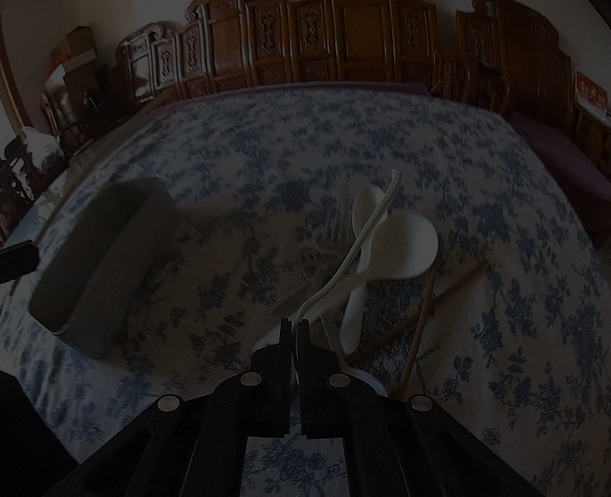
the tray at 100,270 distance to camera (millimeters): 175
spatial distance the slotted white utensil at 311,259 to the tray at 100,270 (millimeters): 188
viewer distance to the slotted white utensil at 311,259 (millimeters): 226
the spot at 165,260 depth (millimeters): 246
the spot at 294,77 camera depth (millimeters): 1112
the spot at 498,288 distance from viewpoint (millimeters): 184
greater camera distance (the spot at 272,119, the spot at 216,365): spot at 272,119
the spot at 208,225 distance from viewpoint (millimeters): 274
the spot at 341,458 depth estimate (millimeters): 120
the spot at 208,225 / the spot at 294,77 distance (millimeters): 1178
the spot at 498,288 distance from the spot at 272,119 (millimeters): 465
